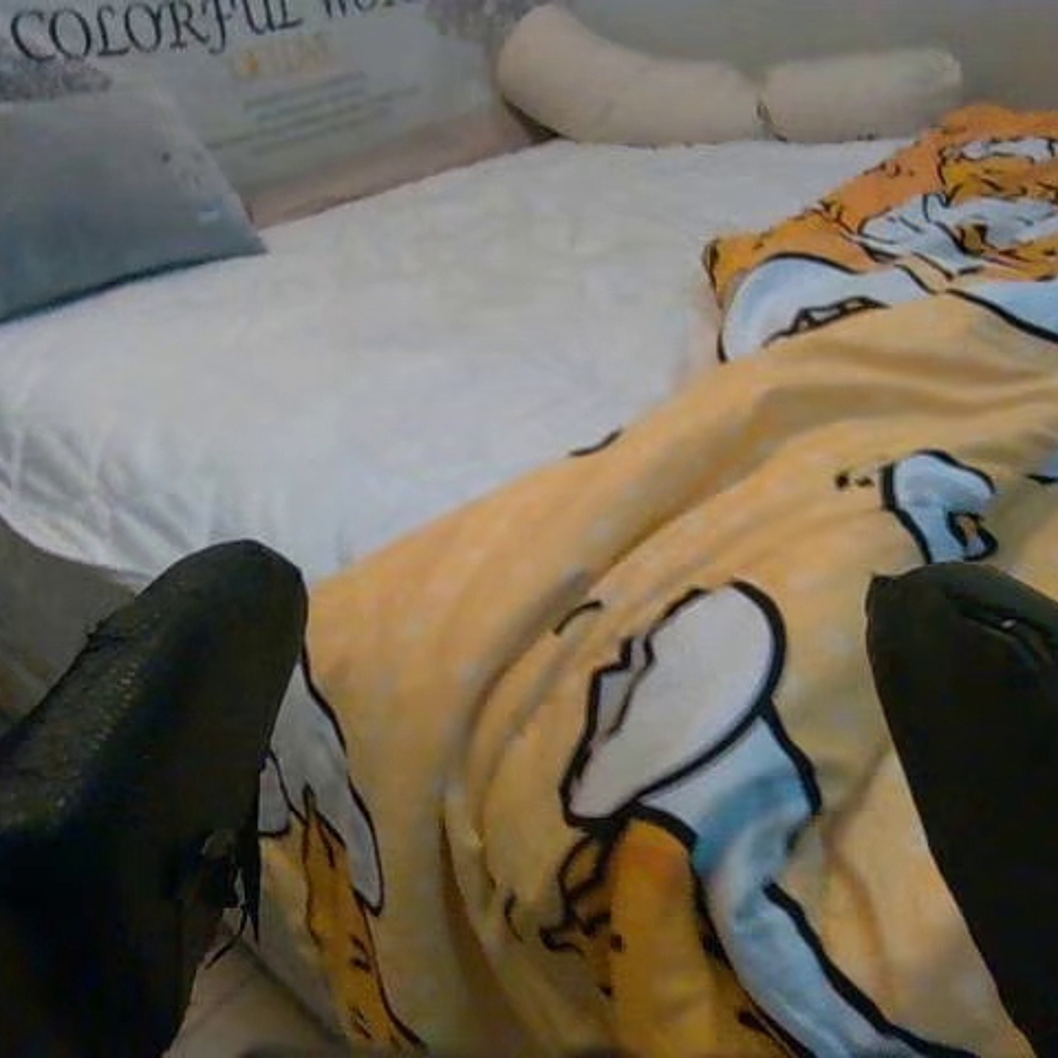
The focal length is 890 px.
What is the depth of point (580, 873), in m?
0.336
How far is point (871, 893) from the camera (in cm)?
29.9
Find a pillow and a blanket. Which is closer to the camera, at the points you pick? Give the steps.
Pillow: pixel (7, 210), depth ≈ 92.4 cm
Blanket: pixel (589, 803), depth ≈ 34.0 cm
Compare the depths: 34.0 < 92.4
Closer: blanket
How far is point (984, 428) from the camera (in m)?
0.421
